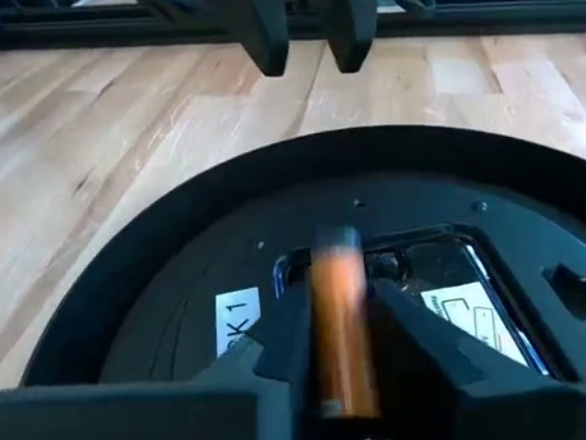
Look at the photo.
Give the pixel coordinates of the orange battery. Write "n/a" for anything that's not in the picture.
<338, 325>
